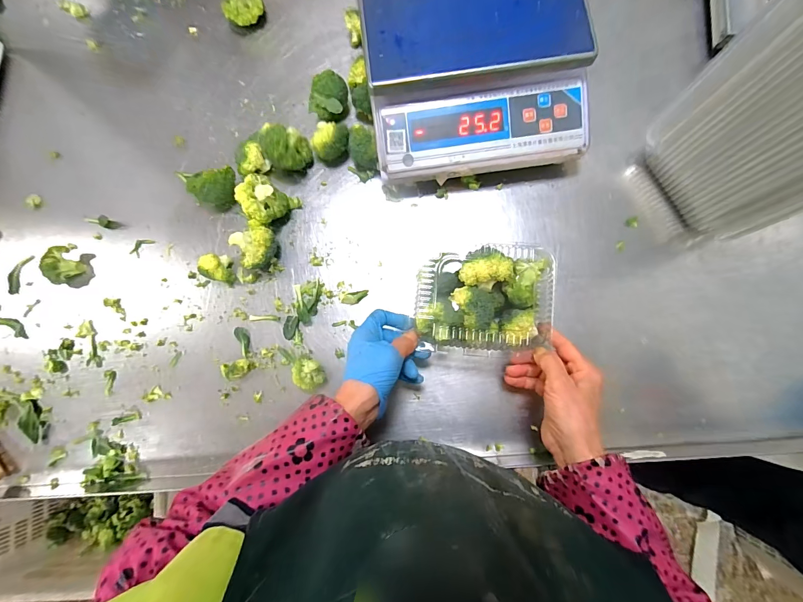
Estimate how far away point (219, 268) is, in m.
0.499
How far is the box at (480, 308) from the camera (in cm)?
44.5
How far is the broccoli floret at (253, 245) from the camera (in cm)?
51.0
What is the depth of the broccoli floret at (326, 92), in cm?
54.3
